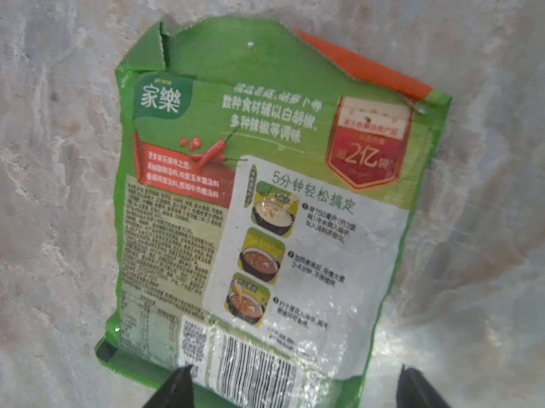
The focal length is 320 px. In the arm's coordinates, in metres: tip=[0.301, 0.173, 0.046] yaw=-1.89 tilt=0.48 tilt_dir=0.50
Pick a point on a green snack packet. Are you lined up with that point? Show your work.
Green snack packet: at (258, 225)
Where the gripper would land: (316, 342)
Error right in the image ≈ -0.021 m
Error up in the image ≈ 0.039 m
Image right, in the arm's axes = (cos(yaw), sin(yaw)) = (cos(-1.89), sin(-1.89)) = (-0.314, -0.949)
Image up, in the arm's axes = (-sin(yaw), cos(yaw)) = (0.949, -0.314)
Move = error right · image right + error up · image up = -0.021 · (-0.314, -0.949) + 0.039 · (0.949, -0.314) = (0.044, 0.008) m
Goal = tip + move = (0.301, 0.173) + (0.044, 0.008) = (0.345, 0.181) m
Distance to move = √(0.044² + 0.008²) = 0.045 m
Lined up (within 0.02 m)? 0.045 ≥ 0.02, so no
